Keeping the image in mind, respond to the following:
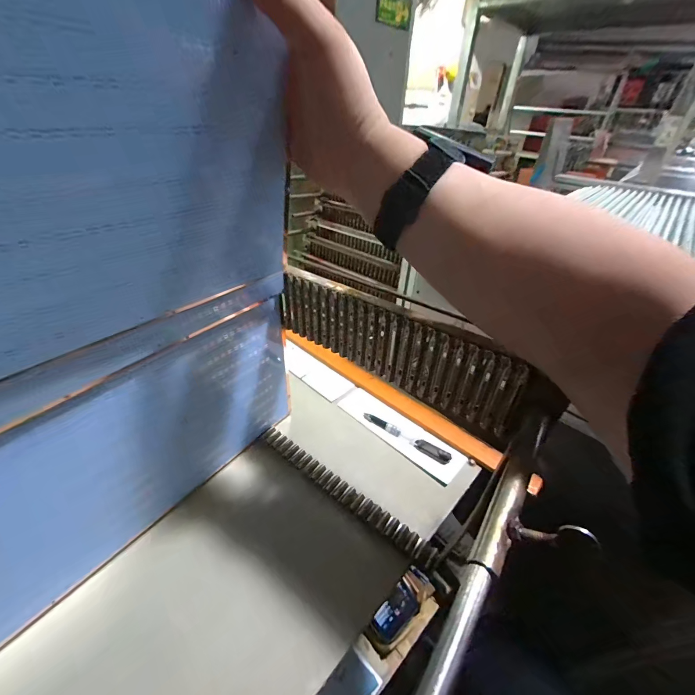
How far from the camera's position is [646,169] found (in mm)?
919

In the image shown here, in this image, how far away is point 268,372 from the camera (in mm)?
433

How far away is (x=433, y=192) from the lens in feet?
0.676

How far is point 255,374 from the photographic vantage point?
0.421 m

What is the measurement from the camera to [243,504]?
0.415 metres

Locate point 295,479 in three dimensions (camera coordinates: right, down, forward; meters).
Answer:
(-0.071, 0.180, 0.434)

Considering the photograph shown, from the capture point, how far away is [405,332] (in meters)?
0.303

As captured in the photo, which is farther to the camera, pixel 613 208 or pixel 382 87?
pixel 382 87

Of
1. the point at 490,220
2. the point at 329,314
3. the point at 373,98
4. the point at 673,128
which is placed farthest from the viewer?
the point at 673,128

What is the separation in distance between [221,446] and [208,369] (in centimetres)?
11.7

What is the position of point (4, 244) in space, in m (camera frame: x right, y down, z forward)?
(-0.534, -0.160, 0.496)

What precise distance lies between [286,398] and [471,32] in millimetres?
1389

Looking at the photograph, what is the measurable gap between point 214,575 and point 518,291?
0.426 m

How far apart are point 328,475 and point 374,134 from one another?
0.384m

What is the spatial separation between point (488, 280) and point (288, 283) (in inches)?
9.07

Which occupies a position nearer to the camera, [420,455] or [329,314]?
[329,314]

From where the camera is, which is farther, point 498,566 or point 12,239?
point 12,239

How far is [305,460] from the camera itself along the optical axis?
1.461ft

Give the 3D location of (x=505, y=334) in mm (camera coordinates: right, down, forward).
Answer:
(112, -9, 225)

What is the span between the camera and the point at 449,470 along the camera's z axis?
44.1cm

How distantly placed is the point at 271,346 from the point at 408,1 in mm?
1976

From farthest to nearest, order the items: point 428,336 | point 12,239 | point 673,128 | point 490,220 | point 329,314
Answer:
point 673,128 > point 12,239 > point 329,314 > point 428,336 > point 490,220

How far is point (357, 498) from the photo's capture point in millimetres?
405
